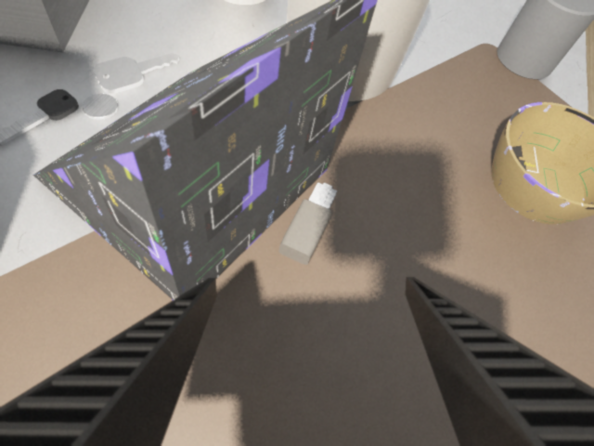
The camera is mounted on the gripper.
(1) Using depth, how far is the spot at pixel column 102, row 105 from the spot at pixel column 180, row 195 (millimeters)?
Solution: 165 millimeters
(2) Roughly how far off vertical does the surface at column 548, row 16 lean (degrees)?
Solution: 0°
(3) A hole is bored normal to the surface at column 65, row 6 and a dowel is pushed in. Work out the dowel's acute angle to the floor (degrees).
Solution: 0°
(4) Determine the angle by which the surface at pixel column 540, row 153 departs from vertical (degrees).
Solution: 89°
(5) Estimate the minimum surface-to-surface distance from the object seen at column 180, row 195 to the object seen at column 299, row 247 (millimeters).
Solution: 5 millimeters
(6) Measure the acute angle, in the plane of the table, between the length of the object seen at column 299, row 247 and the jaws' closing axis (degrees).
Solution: 67°
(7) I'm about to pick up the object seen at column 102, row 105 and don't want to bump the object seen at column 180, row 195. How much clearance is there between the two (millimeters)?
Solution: 6 millimeters
